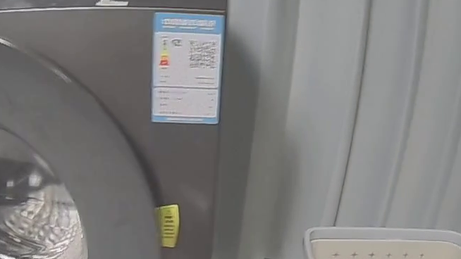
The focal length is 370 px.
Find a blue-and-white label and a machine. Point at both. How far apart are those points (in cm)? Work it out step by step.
Blue-and-white label: pixel (189, 42), depth ≈ 35.1 cm
Machine: pixel (10, 65), depth ≈ 32.1 cm
Difference across the image ≈ 17.1 cm
Depth difference = 35.1 - 32.1 = 3.0 cm
Straight-line distance = √(difference across the image² + depth difference²) = √(17.1² + 3.0²) = 17.4 cm
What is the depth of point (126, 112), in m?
0.38
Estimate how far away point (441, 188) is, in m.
1.02
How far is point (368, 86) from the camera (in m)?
0.96
